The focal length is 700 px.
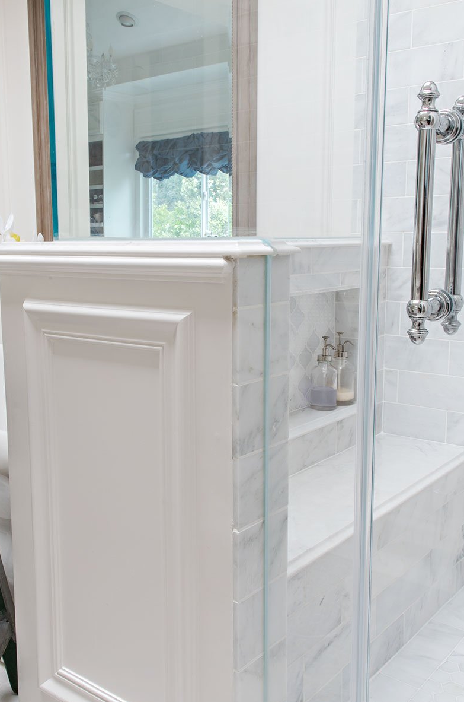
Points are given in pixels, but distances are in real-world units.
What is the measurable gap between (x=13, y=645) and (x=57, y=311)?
874 mm

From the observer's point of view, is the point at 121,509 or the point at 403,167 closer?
the point at 403,167

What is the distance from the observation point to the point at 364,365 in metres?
0.95

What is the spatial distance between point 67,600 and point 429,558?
63 cm

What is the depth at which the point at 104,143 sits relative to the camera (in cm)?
125

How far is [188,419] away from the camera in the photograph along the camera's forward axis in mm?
1004

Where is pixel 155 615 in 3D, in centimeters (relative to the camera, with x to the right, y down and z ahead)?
(-12, 41, 110)

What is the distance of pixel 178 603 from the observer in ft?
3.47

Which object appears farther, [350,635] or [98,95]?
[98,95]

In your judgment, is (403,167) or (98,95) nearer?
(403,167)

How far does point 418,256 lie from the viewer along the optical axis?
967 millimetres

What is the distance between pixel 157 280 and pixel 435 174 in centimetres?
42

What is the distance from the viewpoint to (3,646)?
4.83ft

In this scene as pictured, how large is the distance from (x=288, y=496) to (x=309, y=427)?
0.11 meters

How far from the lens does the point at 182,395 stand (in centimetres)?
100

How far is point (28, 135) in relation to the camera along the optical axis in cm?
321

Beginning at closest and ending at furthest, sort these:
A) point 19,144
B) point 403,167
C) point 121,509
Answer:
point 403,167, point 121,509, point 19,144

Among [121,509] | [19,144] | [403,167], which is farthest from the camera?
[19,144]

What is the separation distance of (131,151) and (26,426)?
1.73ft

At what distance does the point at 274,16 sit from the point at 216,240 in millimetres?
352

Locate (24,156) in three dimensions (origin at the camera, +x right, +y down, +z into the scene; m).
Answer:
(-0.97, -0.90, 3.24)

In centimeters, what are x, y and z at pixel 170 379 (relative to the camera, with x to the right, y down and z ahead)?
(-9, 4, 102)

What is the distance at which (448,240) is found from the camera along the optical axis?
1.05 meters
